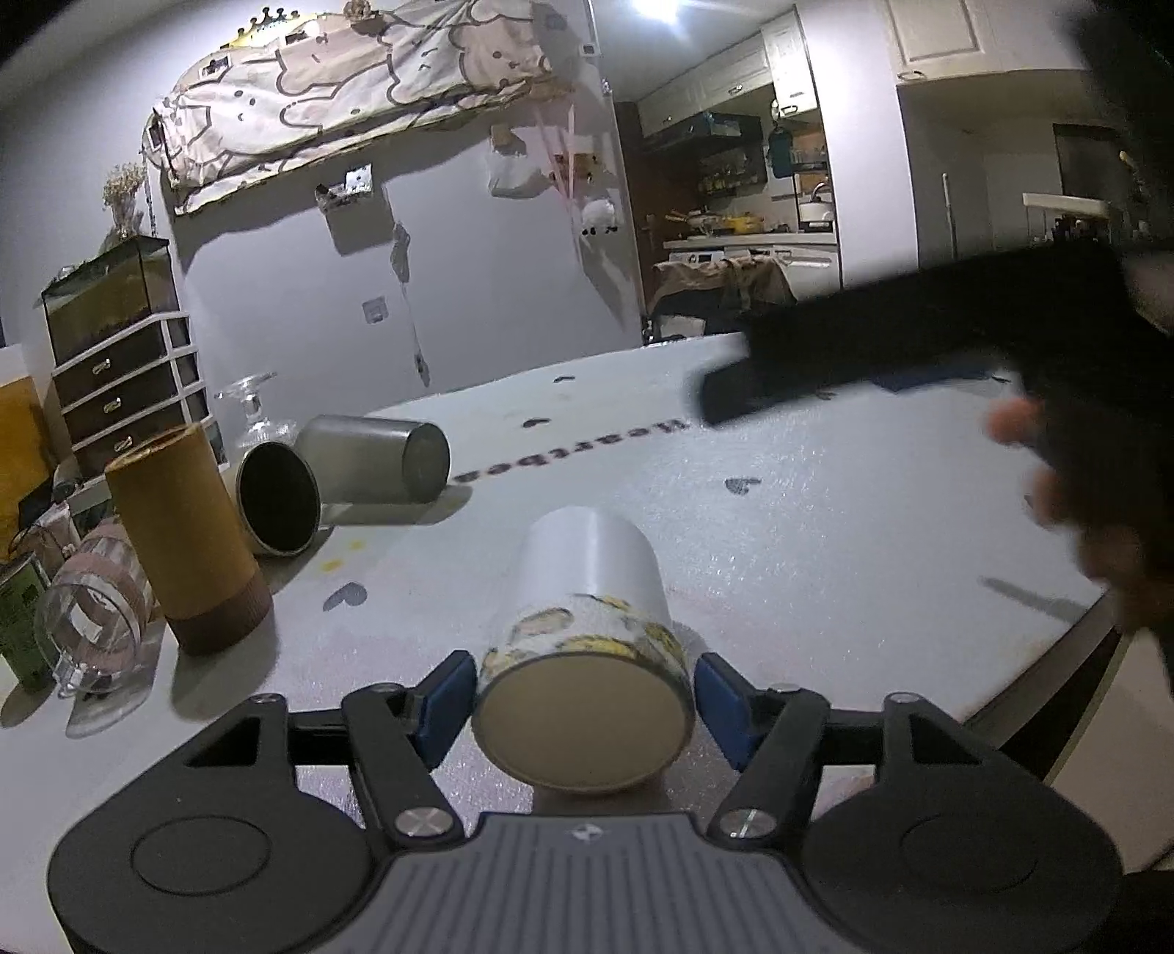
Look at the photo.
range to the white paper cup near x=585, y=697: 0.130 m
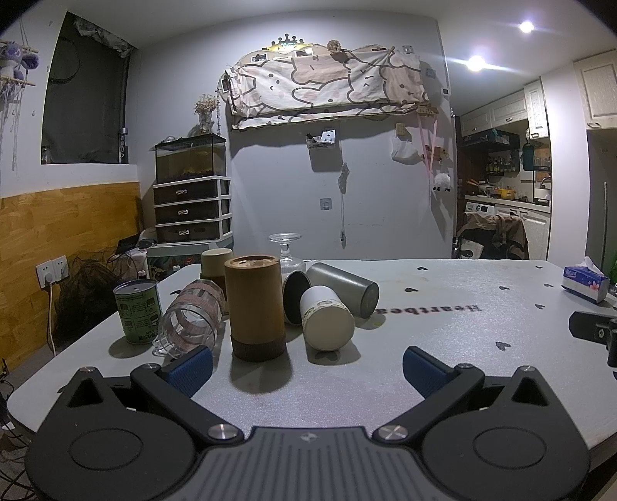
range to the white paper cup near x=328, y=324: 0.355 m
